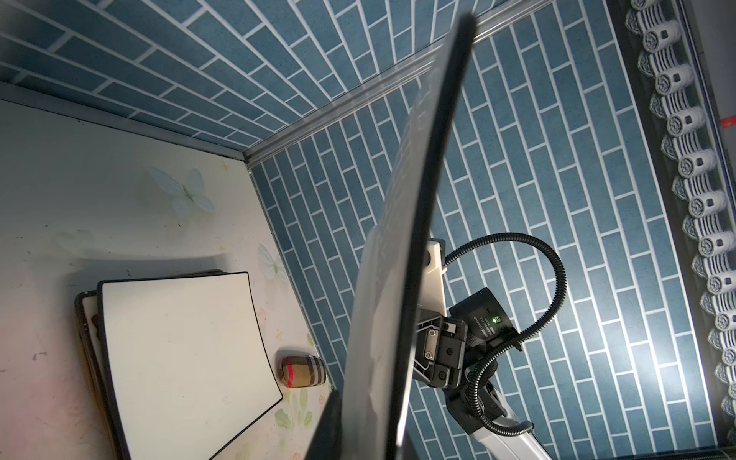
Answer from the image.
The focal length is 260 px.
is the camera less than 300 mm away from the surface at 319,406 no
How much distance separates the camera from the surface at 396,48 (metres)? 0.530 m
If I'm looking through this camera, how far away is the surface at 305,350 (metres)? 0.639 m
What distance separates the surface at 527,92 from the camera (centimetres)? 56.4 cm
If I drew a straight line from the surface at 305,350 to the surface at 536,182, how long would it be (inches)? 25.8 in
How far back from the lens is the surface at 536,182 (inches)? 23.0 in
